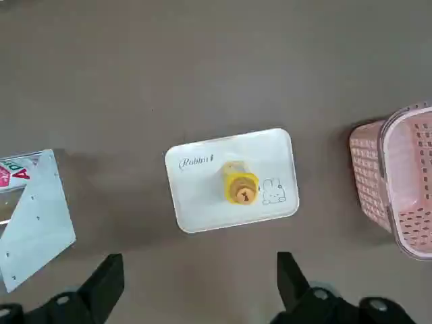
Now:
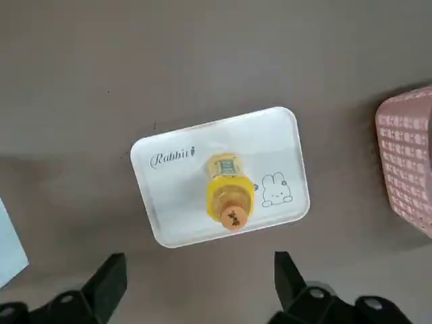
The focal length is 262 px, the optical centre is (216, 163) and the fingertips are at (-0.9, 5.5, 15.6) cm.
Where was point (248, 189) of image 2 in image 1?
[254, 181]
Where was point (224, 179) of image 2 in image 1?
[236, 174]
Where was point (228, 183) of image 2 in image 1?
[240, 176]
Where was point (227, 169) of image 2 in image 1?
[239, 169]
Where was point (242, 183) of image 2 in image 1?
[250, 177]
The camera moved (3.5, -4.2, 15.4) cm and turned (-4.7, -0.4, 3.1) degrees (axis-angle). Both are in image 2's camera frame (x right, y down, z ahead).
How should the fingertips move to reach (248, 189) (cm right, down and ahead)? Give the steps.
In image 1: (254, 181)
Lens distortion: small
With the camera's turn undone = (254, 181) rotated by (4.7, 0.4, -3.1) degrees = (256, 157)
Disparity in y = 157 - 189 = -32 px
Pixels from centre = 157 - 163 = -6 px
Depth = (focal length * move down - pixels from centre * move ahead) / disparity = (262 * (-4.2) - (-6) * 15.4) / (-32) = (-1100.4 - (-92.4)) / (-32) = -1008 / (-32) = 31.5 cm
Right of the camera = (x - centre x) * depth / focal length = (248 - 216) * 31.5 / 262 = 3.8 cm
Down from the camera = (y - centre y) * depth / focal length = (189 - 163) * 31.5 / 262 = 3.1 cm
Offset = (right, down, depth) - fingertips = (3.8, 3.1, 31.5) - (-0.9, 5.5, 15.6) = (4.7, -2.4, 15.9) cm
Would the fingertips close on that exact spot? no
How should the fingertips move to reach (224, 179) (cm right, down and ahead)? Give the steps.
In image 1: (236, 174)
Lens distortion: small
With the camera's turn undone = (236, 174) rotated by (4.7, 0.4, -3.1) degrees = (238, 151)
Disparity in y = 151 - 179 = -28 px
Pixels from centre = 151 - 163 = -12 px
Depth = (focal length * move down - pixels from centre * move ahead) / disparity = (262 * (-4.2) - (-12) * 15.4) / (-28) = (-1100.4 - (-184.8)) / (-28) = -915.6 / (-28) = 32.7 cm
Right of the camera = (x - centre x) * depth / focal length = (224 - 216) * 32.7 / 262 = 1.0 cm
Down from the camera = (y - centre y) * depth / focal length = (179 - 163) * 32.7 / 262 = 2.0 cm
Offset = (right, down, depth) - fingertips = (1.0, 2.0, 32.7) - (-0.9, 5.5, 15.6) = (1.9, -3.5, 17.1) cm
Would the fingertips close on that exact spot? no
